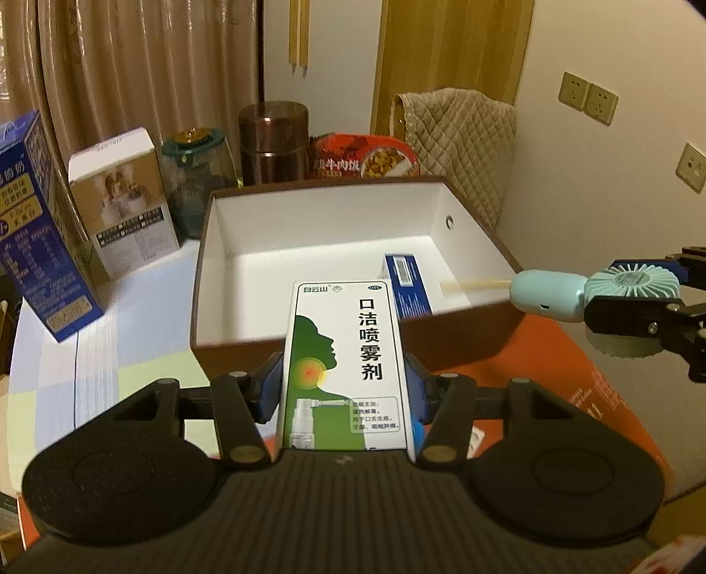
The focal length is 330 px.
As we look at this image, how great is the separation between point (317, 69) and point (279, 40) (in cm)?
30.4

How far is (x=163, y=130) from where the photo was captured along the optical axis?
106.6 centimetres

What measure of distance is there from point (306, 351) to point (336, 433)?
4.2 cm

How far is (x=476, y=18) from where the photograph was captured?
0.532m

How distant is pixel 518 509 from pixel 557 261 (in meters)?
1.009

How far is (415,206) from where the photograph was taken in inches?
19.12

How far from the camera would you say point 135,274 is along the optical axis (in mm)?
438

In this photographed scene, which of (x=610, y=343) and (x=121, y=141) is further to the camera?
(x=121, y=141)

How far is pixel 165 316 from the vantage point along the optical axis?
39.1cm

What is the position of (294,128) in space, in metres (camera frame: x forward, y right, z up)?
(0.438, -0.071, 0.219)

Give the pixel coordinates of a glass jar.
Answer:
[199, 181]

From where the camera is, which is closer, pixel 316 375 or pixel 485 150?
pixel 316 375

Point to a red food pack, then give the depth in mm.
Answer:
(362,159), 546 mm

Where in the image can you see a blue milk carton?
(33, 230)

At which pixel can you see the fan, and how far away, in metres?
(587, 294), 0.140 metres

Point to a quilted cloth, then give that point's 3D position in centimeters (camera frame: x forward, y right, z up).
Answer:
[459, 141], at (68.3, 26.8, 32.0)

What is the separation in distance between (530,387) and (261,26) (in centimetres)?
140.1

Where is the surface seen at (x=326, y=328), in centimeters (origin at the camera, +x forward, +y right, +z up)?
(15.0, -0.8, -2.2)

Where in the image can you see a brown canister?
(274, 141)

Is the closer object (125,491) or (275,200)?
(125,491)

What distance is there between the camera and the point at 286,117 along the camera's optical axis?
16.61 inches

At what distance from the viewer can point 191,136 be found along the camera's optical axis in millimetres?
415

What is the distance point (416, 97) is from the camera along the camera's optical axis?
0.578 m
